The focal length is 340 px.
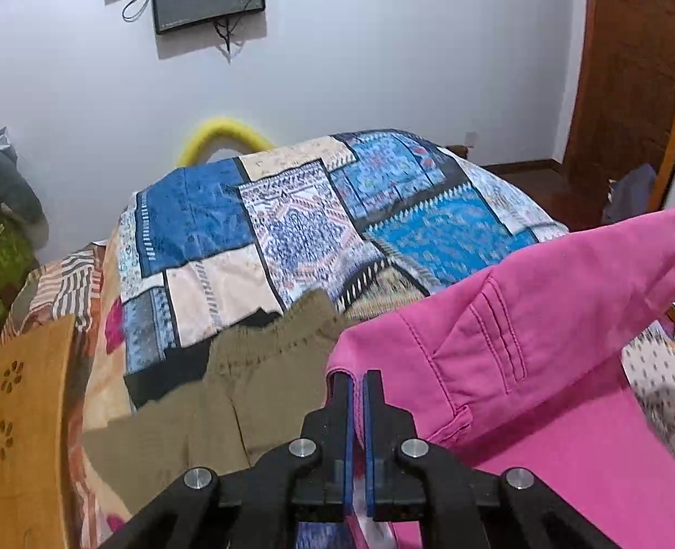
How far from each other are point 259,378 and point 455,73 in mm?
1710

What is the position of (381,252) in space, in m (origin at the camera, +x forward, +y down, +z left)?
(0.465, -0.030, -0.061)

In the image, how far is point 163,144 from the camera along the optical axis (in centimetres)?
117.9

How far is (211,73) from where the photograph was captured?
1.085 metres

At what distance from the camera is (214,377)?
0.368m

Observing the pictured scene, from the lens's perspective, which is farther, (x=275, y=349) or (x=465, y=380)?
(x=275, y=349)

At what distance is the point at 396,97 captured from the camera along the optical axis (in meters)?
1.425

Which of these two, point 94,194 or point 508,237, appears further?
point 94,194

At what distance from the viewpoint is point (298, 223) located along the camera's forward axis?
0.593m

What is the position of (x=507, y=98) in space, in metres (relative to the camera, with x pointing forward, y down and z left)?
(1.615, -1.065, -0.977)

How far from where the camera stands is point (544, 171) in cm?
202.0

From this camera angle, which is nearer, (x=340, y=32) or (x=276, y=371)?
(x=276, y=371)

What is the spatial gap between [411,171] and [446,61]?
1.212m

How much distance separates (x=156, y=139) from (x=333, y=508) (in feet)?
4.775

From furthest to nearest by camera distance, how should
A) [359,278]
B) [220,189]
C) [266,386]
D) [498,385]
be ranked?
1. [220,189]
2. [359,278]
3. [266,386]
4. [498,385]

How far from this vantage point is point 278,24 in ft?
3.452

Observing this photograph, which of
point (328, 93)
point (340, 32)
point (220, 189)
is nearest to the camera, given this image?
point (220, 189)

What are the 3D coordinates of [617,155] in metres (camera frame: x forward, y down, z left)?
(1.491, -0.806, -1.753)

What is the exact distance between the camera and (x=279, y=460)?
0.236 ft

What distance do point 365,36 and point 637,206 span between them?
1574 millimetres

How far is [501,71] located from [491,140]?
448 millimetres

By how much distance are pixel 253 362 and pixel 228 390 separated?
4.5 centimetres

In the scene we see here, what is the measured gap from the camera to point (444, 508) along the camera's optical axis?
0.053m
